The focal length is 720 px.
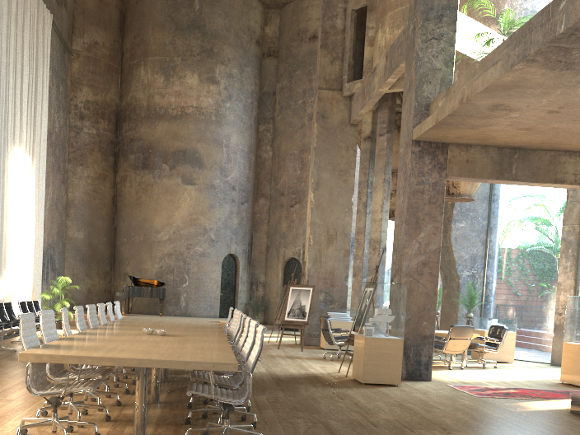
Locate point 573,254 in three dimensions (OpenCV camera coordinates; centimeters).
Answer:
(638, 85, 1663)

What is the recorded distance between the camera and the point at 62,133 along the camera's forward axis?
2375cm

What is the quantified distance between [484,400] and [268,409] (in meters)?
3.42

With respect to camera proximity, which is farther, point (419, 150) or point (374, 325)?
point (374, 325)

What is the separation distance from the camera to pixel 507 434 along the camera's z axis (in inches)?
282

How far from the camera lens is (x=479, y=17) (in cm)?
1530

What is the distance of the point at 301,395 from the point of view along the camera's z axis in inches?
357

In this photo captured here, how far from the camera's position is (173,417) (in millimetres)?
6988

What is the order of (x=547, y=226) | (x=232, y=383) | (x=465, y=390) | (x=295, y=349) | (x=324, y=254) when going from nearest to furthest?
(x=232, y=383), (x=465, y=390), (x=295, y=349), (x=324, y=254), (x=547, y=226)

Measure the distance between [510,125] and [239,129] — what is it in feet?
52.9

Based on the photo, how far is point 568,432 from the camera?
7.52 meters

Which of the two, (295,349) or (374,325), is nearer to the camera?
(295,349)

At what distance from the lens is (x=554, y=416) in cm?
860

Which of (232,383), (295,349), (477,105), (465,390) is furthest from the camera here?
(295,349)

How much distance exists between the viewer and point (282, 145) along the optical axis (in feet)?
87.9

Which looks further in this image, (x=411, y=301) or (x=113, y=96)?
(x=113, y=96)

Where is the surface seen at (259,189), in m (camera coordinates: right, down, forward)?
(-1.14, -0.98, 27.21)

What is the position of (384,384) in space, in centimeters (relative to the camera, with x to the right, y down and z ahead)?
(145, 254, 1090)

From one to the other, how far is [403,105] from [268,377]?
5156 mm

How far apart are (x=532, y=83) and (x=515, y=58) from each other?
707mm

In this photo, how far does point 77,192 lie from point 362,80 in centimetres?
1127

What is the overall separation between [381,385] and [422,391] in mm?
677

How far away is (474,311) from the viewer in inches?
729
